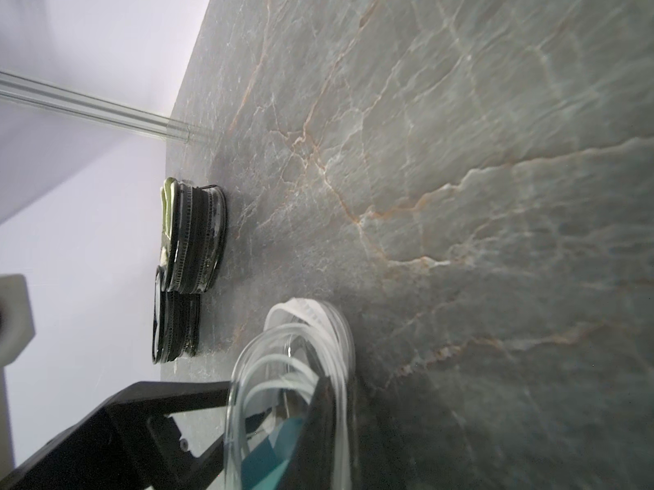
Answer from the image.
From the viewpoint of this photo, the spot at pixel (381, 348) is 103 mm away.
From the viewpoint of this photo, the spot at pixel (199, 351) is 310 mm away.
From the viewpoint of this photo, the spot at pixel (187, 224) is 232 mm away.
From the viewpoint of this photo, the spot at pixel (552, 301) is 63 mm away.
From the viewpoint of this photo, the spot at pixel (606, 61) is 56 mm away.
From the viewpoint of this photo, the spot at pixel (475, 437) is 76 mm away.
